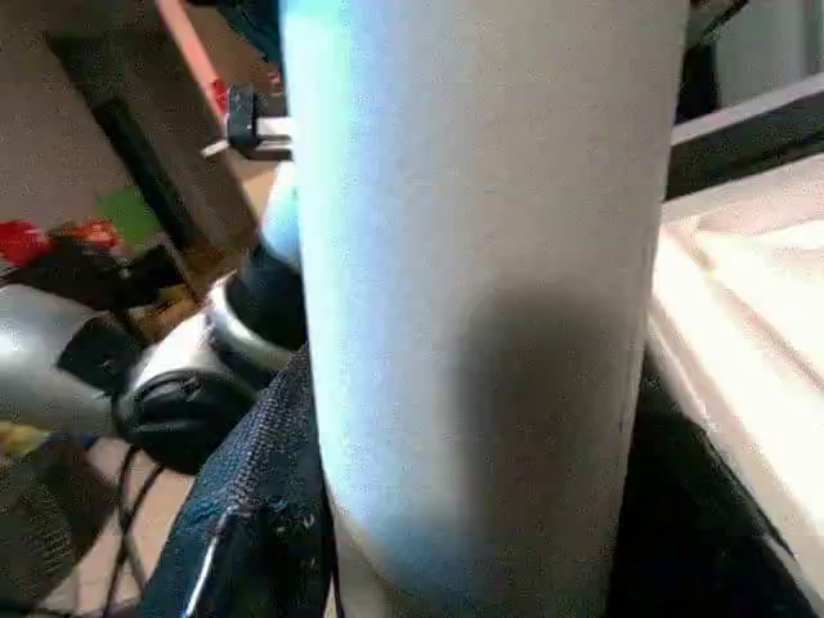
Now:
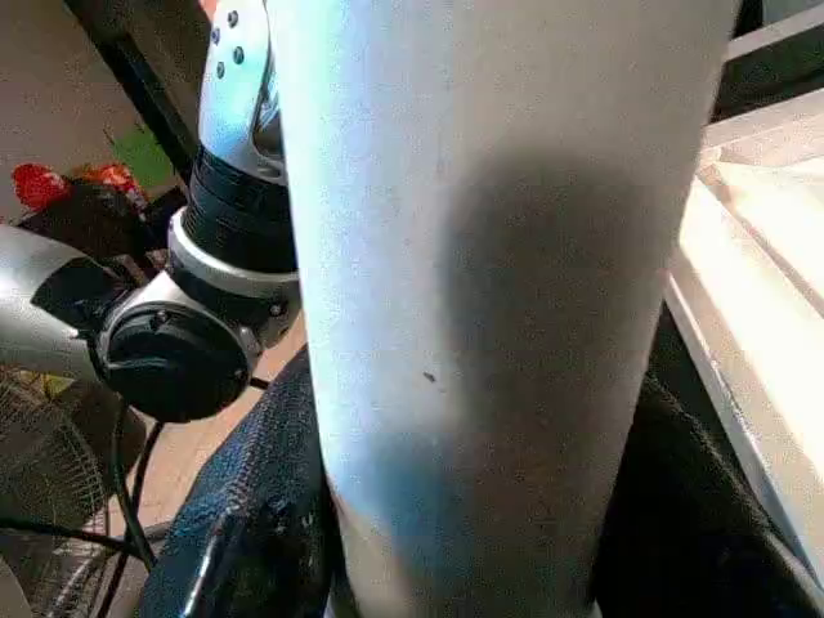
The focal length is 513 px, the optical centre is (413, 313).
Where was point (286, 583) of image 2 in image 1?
on the gripper
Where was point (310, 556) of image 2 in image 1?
on the gripper
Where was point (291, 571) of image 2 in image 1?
on the gripper
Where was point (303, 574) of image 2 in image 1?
on the gripper
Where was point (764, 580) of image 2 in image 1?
on the gripper
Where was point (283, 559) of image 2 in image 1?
on the gripper
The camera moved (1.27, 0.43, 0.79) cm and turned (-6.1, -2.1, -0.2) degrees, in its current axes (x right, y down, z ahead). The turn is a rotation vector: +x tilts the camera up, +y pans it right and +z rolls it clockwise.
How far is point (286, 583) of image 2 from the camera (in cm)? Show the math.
Same point in image 1: it moves with the camera, so can't triangulate
Estimated depth ≈ 6.2 cm
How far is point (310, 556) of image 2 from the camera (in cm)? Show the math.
Same point in image 1: it moves with the camera, so can't triangulate
Estimated depth ≈ 6.7 cm
